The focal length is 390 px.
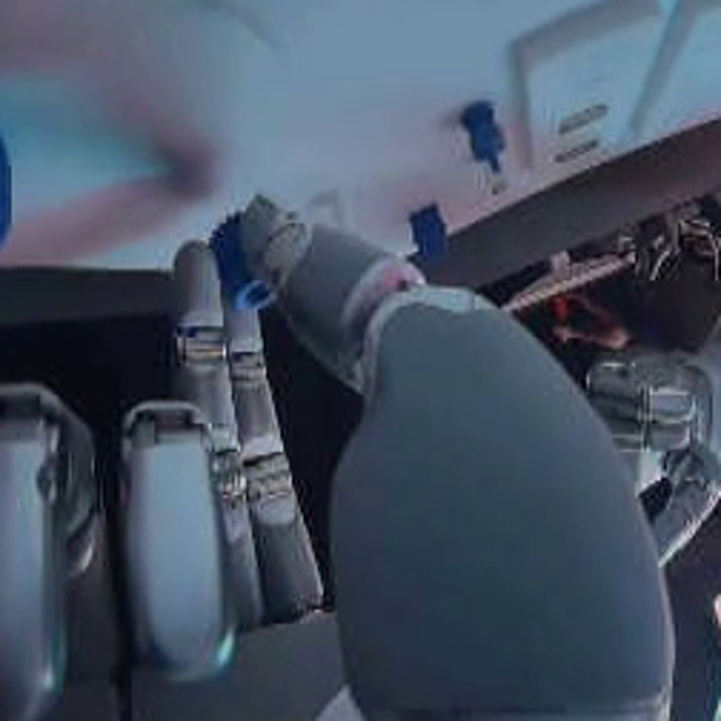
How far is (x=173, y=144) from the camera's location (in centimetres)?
9.6

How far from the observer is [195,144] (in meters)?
0.101

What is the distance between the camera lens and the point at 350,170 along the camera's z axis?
15.2 cm

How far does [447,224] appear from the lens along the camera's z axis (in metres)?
0.265

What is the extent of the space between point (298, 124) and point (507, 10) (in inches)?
2.69

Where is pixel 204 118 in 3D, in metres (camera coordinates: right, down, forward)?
(-0.041, -0.054, 0.093)

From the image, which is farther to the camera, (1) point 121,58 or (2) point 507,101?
(2) point 507,101

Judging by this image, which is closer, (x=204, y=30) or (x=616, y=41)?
(x=204, y=30)

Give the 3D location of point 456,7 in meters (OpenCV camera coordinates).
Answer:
(0.026, -0.074, 0.085)

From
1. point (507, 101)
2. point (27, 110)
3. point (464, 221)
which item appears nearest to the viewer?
point (27, 110)

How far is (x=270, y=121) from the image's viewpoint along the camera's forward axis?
10.6 cm

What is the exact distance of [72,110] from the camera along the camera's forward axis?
0.218 feet

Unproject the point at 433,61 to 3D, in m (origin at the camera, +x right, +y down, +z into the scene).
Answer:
(0.023, -0.073, 0.105)

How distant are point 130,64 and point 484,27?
3.69 inches

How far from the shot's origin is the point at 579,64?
10.8 centimetres

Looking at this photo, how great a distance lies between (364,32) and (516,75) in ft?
0.219

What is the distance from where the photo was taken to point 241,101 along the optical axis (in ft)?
0.308

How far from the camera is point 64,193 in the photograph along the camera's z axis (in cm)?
8.8

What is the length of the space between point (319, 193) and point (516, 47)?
0.091m

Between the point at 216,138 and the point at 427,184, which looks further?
the point at 427,184

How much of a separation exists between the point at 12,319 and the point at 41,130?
127 mm

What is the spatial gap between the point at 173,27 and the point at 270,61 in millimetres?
27

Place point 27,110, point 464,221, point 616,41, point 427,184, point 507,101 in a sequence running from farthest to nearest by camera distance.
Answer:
point 464,221 > point 427,184 > point 507,101 > point 616,41 > point 27,110
